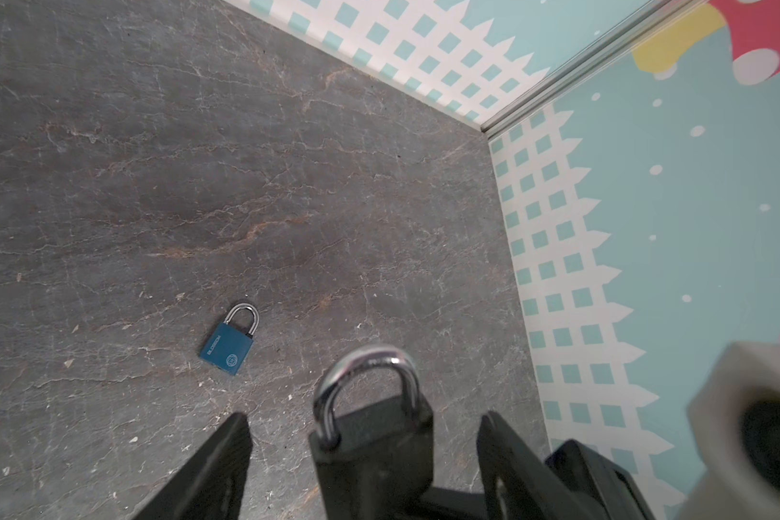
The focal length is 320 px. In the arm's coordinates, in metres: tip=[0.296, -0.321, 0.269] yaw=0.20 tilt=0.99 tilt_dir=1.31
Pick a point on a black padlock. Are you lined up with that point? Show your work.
Black padlock: at (374, 449)
Going straight down, the gripper lands at: (359, 434)
Offset right in the image ≈ -0.008 m (measured in the arm's xy plane; from this camera angle, the point appears right of the landing spot)
Offset up in the image ≈ 0.000 m
Image right, in the arm's axes = (cos(yaw), sin(yaw)) = (cos(0.20), sin(0.20)) = (0.980, 0.199)
Image up, in the arm's axes = (-sin(yaw), cos(yaw)) = (-0.199, 0.980)
Move = offset right · image right + offset up · image up = -0.008 · (0.980, 0.199) + 0.000 · (-0.199, 0.980) = (-0.008, -0.002) m
New position = tip + move = (0.296, -0.321) + (-0.008, -0.002) = (0.288, -0.323) m
Length of the move = √((-0.008)² + (-0.002)²) = 0.008 m
Lined up (within 0.02 m)? 0.008 < 0.02, so yes
